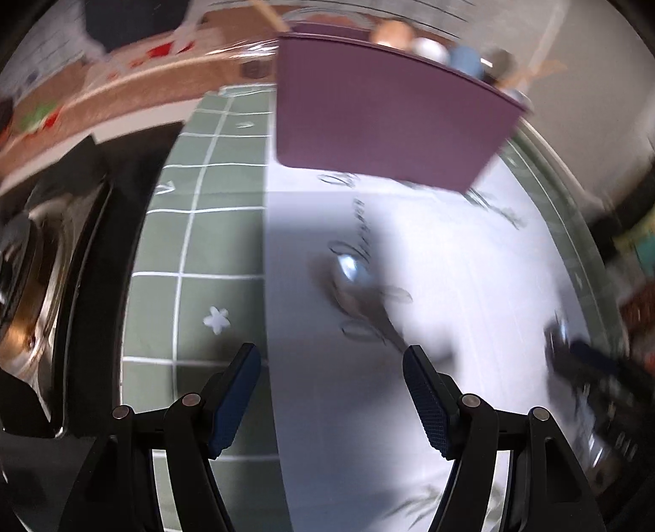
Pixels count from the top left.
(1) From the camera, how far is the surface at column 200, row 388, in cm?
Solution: Looks like 10.5 centimeters.
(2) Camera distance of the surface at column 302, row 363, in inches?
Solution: That's 4.8 inches.
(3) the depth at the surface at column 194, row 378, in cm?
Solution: The depth is 10.7 centimeters.
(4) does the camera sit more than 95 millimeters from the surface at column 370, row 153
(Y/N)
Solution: Y
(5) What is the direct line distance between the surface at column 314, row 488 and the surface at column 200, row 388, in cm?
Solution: Around 7.3 centimeters, point to point.
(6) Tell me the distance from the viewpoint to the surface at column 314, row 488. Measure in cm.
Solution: The surface at column 314, row 488 sits about 8.9 centimeters away.
